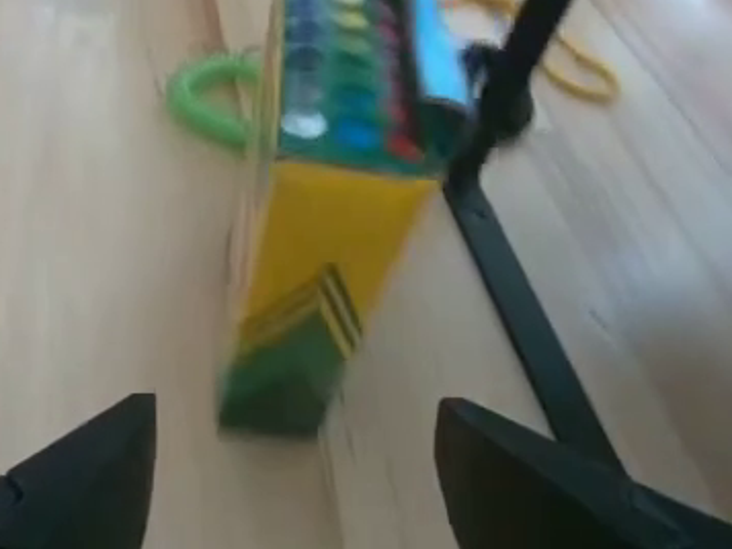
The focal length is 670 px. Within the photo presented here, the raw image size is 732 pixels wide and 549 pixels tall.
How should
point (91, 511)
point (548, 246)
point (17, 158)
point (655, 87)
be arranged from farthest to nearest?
point (655, 87), point (548, 246), point (17, 158), point (91, 511)

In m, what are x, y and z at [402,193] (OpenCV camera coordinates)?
(0.005, -0.012, 0.105)

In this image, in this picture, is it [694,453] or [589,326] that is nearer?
[694,453]

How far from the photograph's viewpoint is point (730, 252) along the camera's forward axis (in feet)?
0.910

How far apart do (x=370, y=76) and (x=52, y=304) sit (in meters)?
0.118

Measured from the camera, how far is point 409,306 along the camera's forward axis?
0.707 feet

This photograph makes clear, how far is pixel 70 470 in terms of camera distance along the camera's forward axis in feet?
0.229

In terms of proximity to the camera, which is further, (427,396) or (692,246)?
(692,246)

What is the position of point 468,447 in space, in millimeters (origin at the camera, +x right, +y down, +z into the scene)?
(14, 25, 98)

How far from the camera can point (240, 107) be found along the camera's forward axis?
0.255m

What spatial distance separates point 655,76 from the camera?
1.158ft

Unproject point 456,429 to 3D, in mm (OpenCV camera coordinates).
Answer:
(13, 24, 103)

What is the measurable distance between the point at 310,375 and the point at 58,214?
10.8cm

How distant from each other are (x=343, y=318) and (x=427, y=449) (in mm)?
70

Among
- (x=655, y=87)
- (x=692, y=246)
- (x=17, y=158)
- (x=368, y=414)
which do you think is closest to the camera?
(x=368, y=414)

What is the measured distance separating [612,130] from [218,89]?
0.172m

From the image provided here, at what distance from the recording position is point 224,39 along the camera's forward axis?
0.924 feet

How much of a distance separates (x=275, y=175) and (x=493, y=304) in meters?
0.139

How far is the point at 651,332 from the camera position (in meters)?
0.238

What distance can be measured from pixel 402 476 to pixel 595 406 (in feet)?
0.224

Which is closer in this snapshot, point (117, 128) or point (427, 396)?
point (427, 396)

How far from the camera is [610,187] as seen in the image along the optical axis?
0.934 ft

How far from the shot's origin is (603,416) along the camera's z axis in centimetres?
20.9
